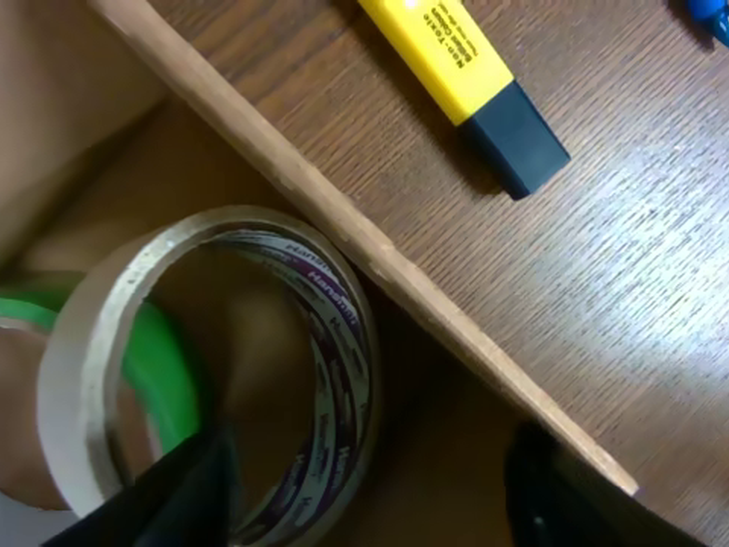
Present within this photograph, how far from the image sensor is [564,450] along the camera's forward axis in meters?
0.077

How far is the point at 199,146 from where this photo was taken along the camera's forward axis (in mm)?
166

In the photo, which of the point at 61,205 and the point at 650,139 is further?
the point at 650,139

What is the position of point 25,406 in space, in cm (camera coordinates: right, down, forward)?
(-11.2, 4.4, 16.5)

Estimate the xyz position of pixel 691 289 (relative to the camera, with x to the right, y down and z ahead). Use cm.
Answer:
(13.4, 0.7, 19.6)

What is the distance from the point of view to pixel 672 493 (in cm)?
20.7

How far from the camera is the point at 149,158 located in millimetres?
164

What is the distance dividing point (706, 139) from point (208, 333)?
0.673ft

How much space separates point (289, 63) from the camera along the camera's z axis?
167mm

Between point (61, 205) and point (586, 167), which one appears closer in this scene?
point (61, 205)

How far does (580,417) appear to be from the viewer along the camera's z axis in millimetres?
196

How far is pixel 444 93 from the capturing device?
0.526 feet

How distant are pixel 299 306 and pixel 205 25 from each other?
98 mm

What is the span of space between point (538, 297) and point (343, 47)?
0.115m

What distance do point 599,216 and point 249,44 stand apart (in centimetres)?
14.1

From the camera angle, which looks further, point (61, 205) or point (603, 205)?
point (603, 205)

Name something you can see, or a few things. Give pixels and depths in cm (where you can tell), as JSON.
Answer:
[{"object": "yellow highlighter", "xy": [462, 76], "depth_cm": 15.8}, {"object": "clear tape roll", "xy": [340, 365]}, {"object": "container", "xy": [347, 228]}]

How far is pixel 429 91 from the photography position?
0.542ft
